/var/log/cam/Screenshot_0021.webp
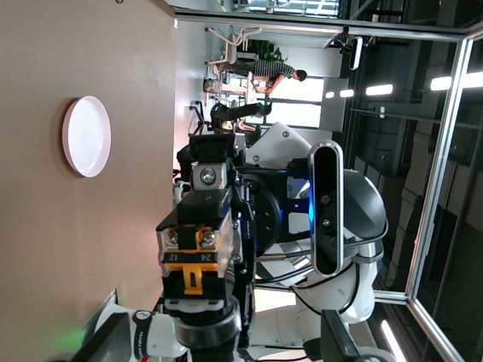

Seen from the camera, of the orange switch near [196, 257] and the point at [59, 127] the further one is the point at [59, 127].
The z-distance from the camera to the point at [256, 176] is 0.287 m.
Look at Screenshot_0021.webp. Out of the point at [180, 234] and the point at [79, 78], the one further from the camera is the point at [79, 78].
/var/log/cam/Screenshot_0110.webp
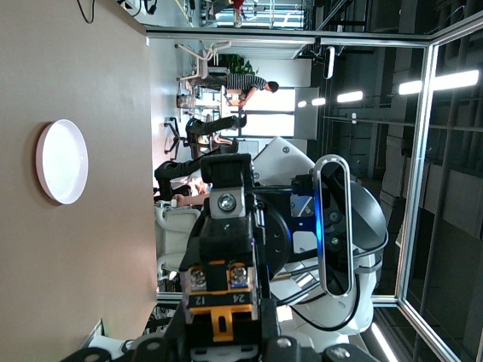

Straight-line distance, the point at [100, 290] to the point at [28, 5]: 0.731 m.
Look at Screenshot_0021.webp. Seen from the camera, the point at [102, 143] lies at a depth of 0.863 m.
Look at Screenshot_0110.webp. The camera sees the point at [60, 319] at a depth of 0.751 m.
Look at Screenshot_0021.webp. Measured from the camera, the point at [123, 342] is 0.140 m away.
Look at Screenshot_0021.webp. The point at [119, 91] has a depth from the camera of 0.966 m.
